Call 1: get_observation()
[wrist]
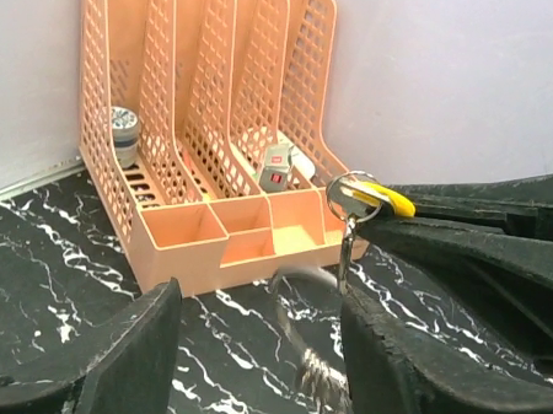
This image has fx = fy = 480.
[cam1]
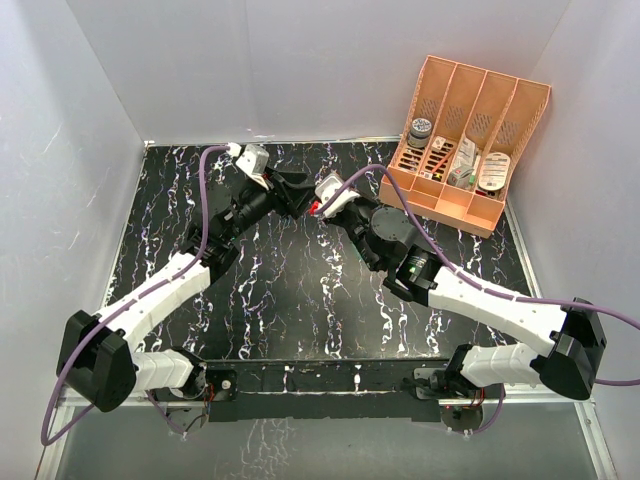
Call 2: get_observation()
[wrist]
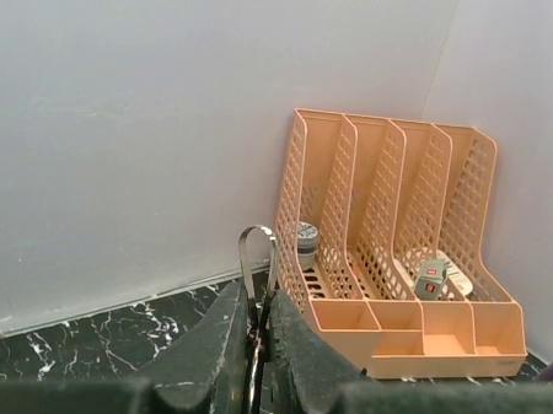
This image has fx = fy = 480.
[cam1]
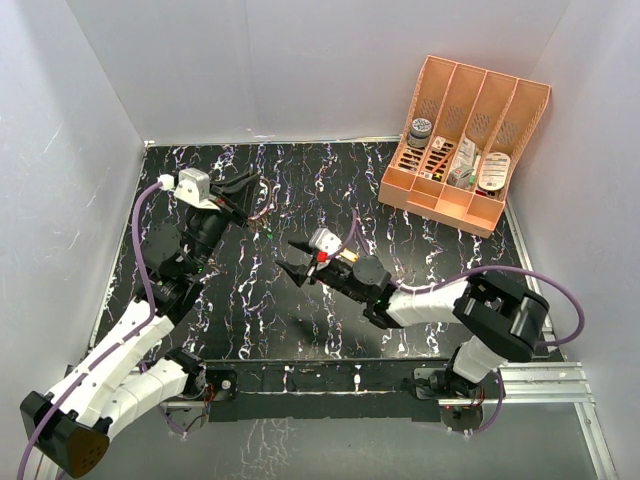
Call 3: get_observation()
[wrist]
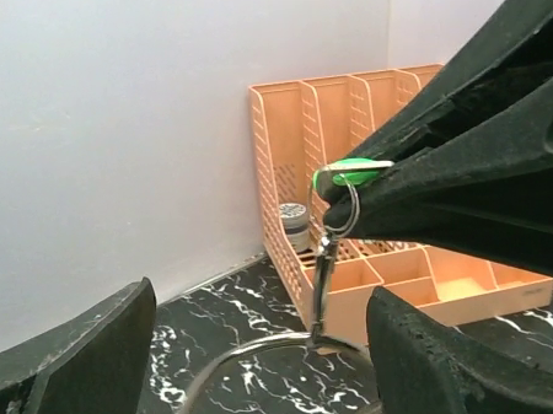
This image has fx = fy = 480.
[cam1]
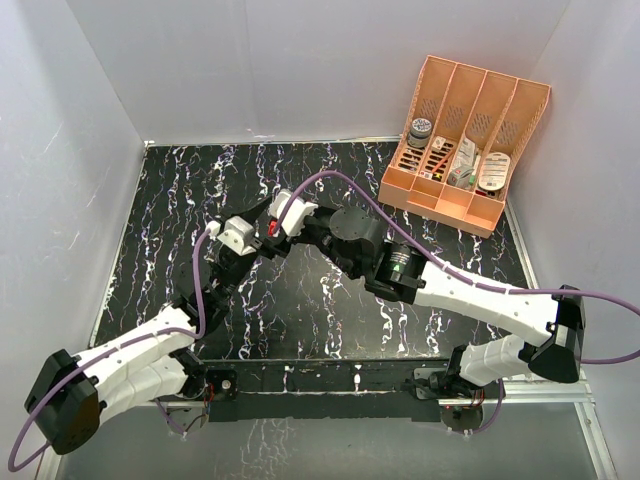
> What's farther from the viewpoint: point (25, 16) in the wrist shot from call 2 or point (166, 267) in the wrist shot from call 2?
point (166, 267) in the wrist shot from call 2
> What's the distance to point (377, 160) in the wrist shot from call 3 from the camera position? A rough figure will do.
~0.13 m
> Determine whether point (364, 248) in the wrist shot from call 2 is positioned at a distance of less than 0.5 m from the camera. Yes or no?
no
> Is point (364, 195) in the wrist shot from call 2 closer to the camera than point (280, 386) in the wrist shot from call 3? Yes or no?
no
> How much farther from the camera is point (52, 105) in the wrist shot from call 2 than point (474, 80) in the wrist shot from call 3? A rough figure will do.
0.47 m
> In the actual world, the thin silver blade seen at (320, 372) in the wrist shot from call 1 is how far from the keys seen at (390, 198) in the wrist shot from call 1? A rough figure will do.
~0.40 m
